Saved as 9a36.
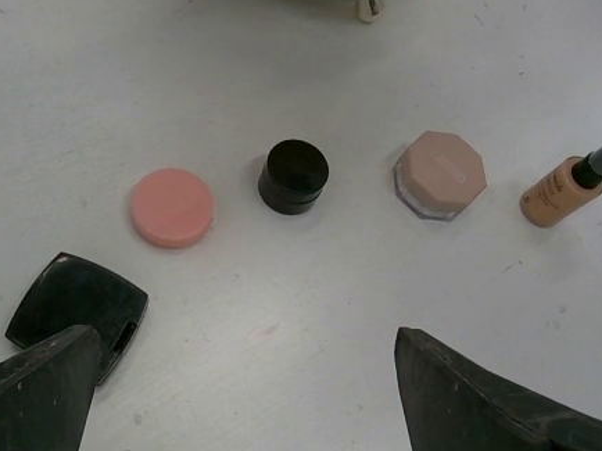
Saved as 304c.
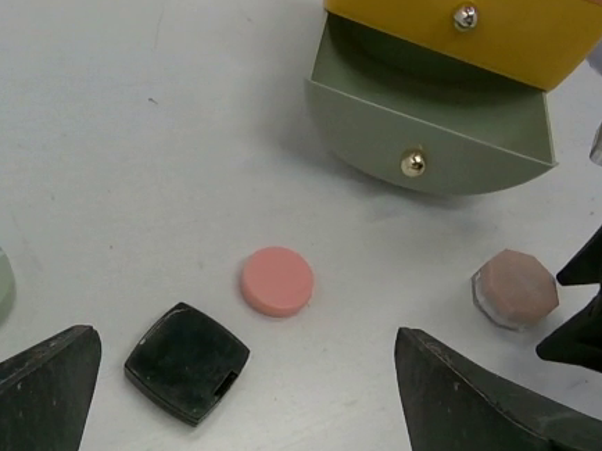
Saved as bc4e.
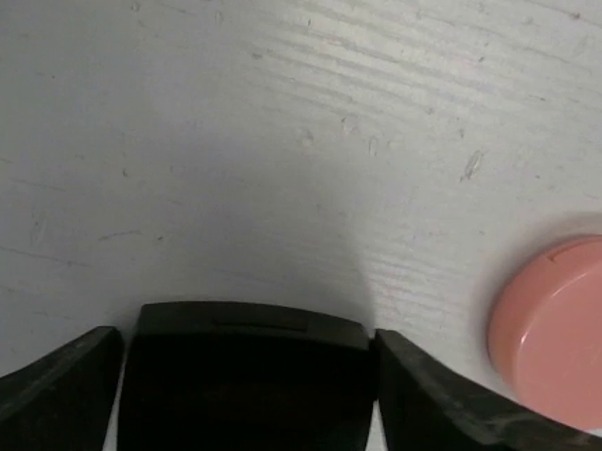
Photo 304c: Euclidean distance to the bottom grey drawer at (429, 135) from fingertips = 34.4 centimetres.
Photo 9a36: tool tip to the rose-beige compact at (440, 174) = 31.1 centimetres.
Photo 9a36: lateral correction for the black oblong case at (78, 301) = Left 10.7 centimetres.
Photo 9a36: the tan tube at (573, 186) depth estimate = 40.4 centimetres.
